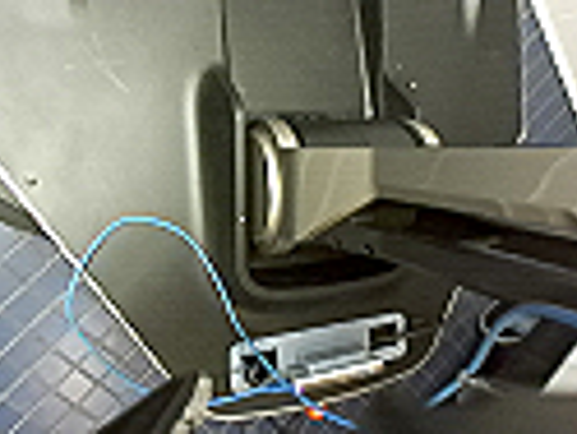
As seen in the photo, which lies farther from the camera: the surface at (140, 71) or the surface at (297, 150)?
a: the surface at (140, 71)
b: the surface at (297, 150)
a
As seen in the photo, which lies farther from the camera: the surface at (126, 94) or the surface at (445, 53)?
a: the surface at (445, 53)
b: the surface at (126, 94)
a
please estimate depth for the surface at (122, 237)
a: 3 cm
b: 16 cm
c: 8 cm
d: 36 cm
d
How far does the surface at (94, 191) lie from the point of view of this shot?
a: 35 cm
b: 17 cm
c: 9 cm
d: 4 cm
a
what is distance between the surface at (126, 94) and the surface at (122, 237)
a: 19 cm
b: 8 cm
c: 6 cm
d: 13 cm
d
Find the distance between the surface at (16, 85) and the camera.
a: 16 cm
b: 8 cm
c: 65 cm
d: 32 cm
d
